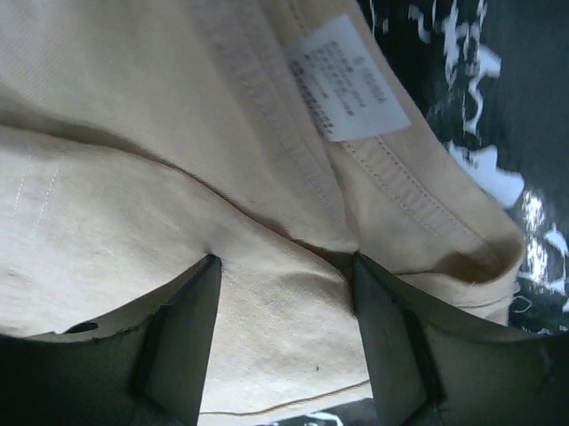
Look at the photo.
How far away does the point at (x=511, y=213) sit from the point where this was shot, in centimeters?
13.3 cm
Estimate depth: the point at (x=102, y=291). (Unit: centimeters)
15.8 cm
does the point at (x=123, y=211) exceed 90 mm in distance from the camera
Yes
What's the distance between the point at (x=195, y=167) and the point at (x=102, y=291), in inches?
3.3 in
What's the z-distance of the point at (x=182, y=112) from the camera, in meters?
0.106 m
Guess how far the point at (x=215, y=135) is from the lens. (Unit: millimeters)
109 mm
